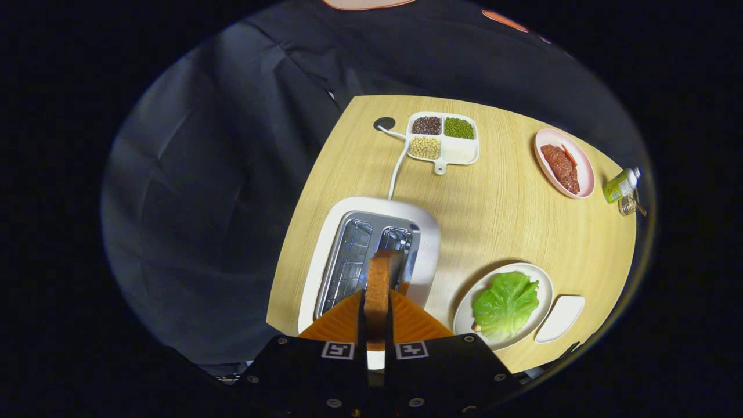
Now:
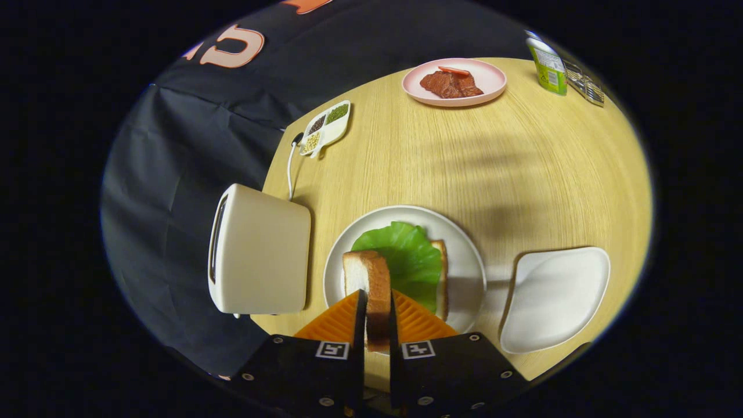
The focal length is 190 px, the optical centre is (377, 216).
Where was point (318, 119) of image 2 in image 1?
[423, 117]
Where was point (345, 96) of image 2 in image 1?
[457, 107]
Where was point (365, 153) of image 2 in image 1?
[496, 198]
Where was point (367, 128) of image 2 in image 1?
[495, 168]
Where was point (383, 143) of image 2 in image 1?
[512, 196]
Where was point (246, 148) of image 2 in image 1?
[281, 100]
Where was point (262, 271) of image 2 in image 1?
hidden
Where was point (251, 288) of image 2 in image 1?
hidden
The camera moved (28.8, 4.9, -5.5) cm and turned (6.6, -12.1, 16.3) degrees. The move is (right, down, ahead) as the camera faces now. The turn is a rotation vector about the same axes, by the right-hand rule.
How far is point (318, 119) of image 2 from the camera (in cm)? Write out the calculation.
In image 1: (423, 117)
Lens distortion: too large to triangulate
Estimated depth ≈ 44.8 cm
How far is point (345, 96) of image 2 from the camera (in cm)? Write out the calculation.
In image 1: (457, 107)
Lens distortion: too large to triangulate
Estimated depth ≈ 45.5 cm
